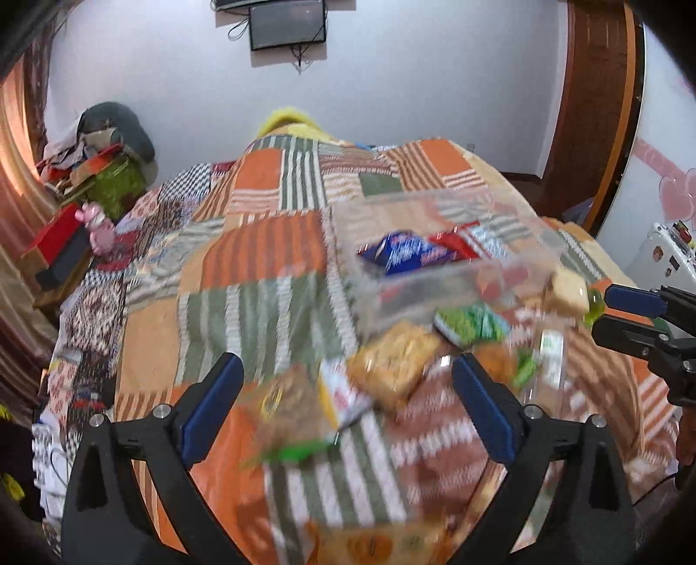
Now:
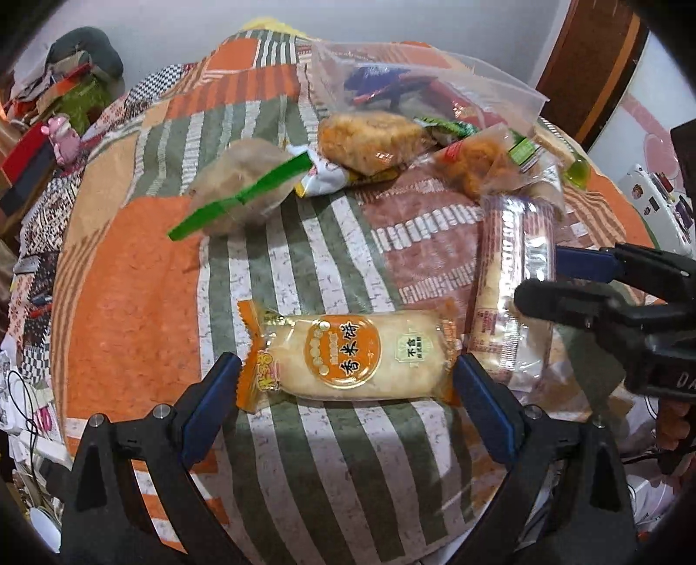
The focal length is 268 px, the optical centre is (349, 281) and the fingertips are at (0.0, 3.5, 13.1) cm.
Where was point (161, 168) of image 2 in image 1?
[207, 347]
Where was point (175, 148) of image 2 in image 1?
[217, 327]
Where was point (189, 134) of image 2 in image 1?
[228, 312]
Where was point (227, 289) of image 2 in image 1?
[291, 515]
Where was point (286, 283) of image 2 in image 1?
[331, 498]
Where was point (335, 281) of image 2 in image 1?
[363, 492]
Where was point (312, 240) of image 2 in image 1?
[345, 457]
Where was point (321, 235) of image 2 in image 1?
[352, 451]
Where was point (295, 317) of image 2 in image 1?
[339, 531]
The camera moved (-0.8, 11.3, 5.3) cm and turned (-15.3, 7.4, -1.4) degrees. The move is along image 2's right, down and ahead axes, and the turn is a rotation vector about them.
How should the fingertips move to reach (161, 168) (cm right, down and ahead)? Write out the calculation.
In image 1: (207, 347)
Lens distortion: too large to triangulate
Estimated depth ≈ 20.3 cm
Right of the camera ≈ -19.0 cm
Down from the camera ≈ -11.3 cm
Offset = (right, down, depth) − fingertips = (-19.0, -11.3, 20.3) − (0.0, 3.5, 13.1) = (-19.0, -14.8, 7.2) cm
If I closed now, would that point be between the fingertips? no
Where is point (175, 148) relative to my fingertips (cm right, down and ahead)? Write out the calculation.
In image 1: (217, 327)
Lens distortion: too large to triangulate
Estimated depth ≈ 20.6 cm
Right of the camera ≈ -17.7 cm
Down from the camera ≈ -13.5 cm
Offset = (right, down, depth) − fingertips = (-17.7, -13.5, 20.6) − (0.0, 3.5, 13.1) = (-17.7, -17.0, 7.5) cm
If I closed now, would that point be between the fingertips? no
